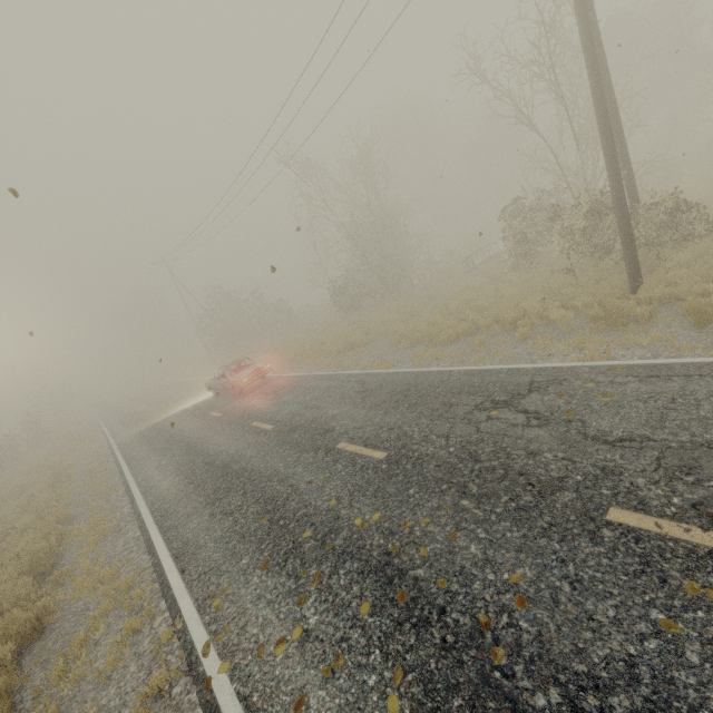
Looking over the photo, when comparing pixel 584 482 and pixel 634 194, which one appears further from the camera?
pixel 634 194

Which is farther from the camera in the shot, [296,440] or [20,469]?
[20,469]

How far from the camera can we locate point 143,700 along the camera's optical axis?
423cm

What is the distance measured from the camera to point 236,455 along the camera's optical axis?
9.65m

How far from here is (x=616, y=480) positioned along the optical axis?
401cm

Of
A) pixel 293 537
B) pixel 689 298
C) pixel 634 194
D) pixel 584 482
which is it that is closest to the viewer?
pixel 584 482

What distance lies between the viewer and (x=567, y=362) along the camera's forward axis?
7.16 metres

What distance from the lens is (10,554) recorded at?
962cm

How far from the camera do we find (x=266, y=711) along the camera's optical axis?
341 cm

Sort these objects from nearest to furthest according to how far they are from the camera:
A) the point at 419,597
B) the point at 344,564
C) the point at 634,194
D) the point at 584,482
1. the point at 419,597
2. the point at 584,482
3. the point at 344,564
4. the point at 634,194

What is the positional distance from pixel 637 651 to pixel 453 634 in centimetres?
140

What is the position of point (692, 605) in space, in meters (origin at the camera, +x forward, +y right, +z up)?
(2.73, 2.57, -1.91)

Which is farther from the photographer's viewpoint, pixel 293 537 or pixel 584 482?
pixel 293 537

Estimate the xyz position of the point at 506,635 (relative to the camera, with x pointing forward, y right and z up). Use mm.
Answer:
(3080, 1295, -2411)

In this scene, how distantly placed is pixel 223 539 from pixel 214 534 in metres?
0.40

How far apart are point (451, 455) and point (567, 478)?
172cm

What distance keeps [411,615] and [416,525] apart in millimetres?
1151

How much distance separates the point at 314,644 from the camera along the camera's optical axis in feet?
12.4

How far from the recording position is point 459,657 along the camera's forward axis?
3.09 meters

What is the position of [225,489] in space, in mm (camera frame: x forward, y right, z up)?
(8055, -2958, -3008)

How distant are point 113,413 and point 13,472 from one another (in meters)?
8.75

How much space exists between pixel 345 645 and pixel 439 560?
128 centimetres

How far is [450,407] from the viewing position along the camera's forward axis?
23.7ft
